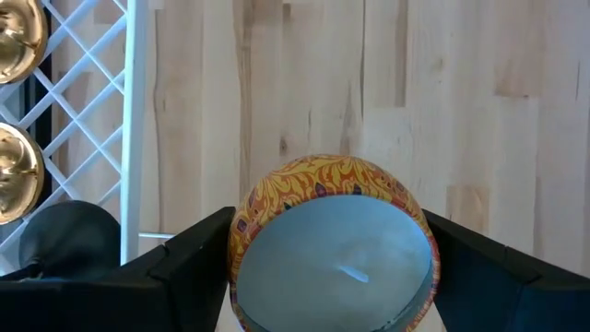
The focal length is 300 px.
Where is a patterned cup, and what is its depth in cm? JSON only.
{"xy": [335, 263], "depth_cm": 8.8}
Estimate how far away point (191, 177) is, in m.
0.348
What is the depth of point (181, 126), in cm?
34.7
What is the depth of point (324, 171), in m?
0.082
